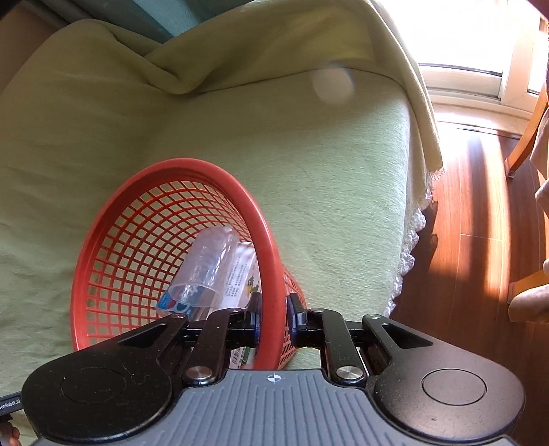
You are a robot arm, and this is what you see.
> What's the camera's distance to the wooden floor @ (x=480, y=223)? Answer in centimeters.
That's 51.4 cm.
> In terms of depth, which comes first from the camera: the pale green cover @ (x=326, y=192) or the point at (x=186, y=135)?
The pale green cover @ (x=326, y=192) is in front.
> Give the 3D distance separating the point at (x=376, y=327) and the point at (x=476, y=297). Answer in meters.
Around 0.655 m, point to point.
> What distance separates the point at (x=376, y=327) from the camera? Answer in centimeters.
8.0 cm or so.
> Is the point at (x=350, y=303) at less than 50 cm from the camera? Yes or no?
Yes.
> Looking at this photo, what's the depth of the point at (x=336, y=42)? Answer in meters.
0.290 m, roughly.
